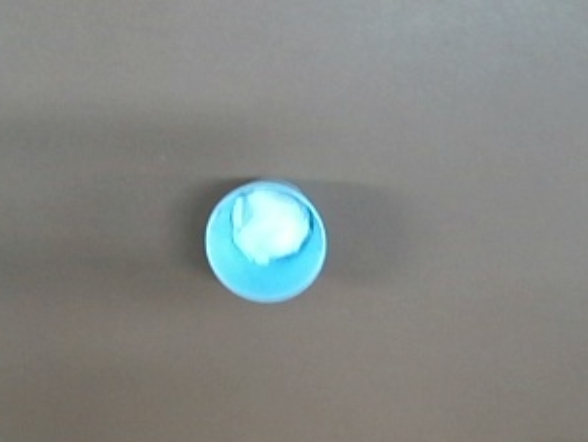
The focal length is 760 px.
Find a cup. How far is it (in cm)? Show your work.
Location: (265, 230)
Endpoints: (205, 242), (326, 242)
Size in pixels = 326 − 205 = 121 px
Real size ≈ 8.3 cm
Distance = focal length × real size ÷ size in pixels = 760 × 8.3 ÷ 121 = 52.1 cm
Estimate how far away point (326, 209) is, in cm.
55.2
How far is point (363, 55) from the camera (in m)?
0.520
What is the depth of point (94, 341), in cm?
58.9
